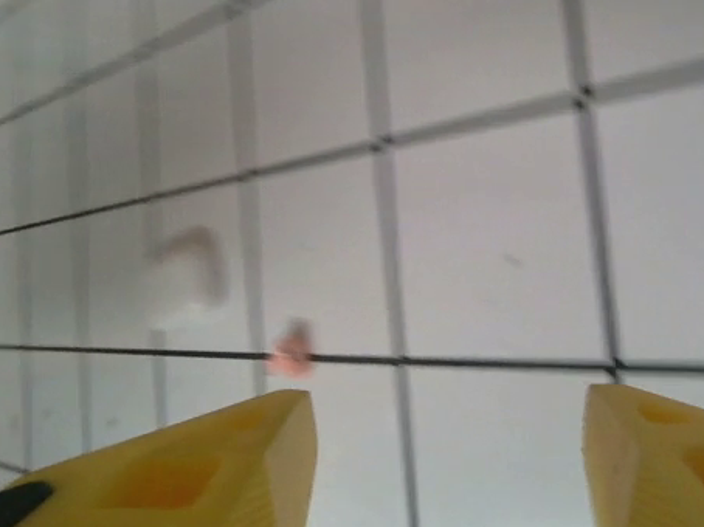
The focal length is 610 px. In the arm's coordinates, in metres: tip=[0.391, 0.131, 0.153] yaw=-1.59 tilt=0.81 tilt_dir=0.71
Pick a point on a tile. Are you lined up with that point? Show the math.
Tile: at (492, 213)
Going straight down, the gripper lands at: (687, 323)
Gap right in the picture ≈ -0.075 m
Gap up in the picture ≈ 0.043 m
Picture right, in the arm's axes = (cos(yaw), sin(yaw)) = (cos(-1.59), sin(-1.59)) = (-0.019, -1.000)
Picture up, in the arm's axes = (-sin(yaw), cos(yaw)) = (1.000, -0.019)
Move = gap right · picture right + gap up · picture up = -0.075 · (-0.019, -1.000) + 0.043 · (1.000, -0.019) = (0.044, 0.074) m
Goal = tip + move = (0.391, 0.131) + (0.044, 0.074) = (0.435, 0.205) m
Length of the move = √(0.044² + 0.074²) = 0.086 m
Lined up (within 0.02 m)? 0.086 ≥ 0.02, so no
